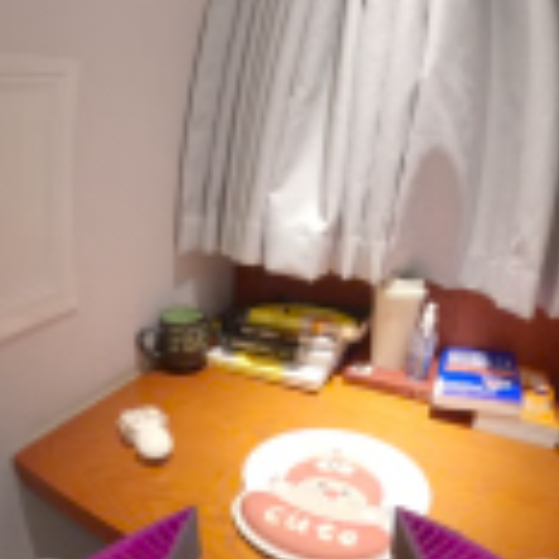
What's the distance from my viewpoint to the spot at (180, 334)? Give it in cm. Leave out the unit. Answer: 68.3
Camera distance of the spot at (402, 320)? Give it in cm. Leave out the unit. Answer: 68.6
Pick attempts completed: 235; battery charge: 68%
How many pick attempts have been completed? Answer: 235 pick attempts
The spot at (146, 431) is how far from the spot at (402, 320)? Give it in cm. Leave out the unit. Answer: 44.1
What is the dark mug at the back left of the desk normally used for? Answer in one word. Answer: Drinking
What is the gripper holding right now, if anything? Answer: Nothing
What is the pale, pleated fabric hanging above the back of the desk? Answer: It is a curtain.
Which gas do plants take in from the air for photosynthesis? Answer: Carbon dioxide
